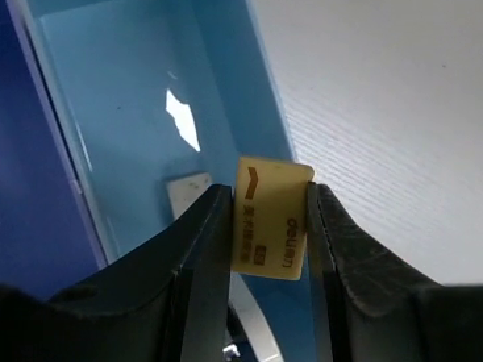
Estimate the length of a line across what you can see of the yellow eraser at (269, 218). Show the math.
Physical span ≈ 3.1 cm
Opposite edges: (263, 275), (277, 160)
Span in pixels = √((277 - 263)² + (275 - 160)²) = 116 px
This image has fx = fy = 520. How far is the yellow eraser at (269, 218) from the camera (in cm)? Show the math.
Depth = focal length × physical span / span in pixels = 520 × 3.1 / 116 = 13.9 cm
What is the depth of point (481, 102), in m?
0.315
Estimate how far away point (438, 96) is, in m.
0.303
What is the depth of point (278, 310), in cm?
23.1
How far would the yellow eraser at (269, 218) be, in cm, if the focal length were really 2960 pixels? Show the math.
Depth = focal length × physical span / span in pixels = 2960 × 3.1 / 116 = 79.1 cm
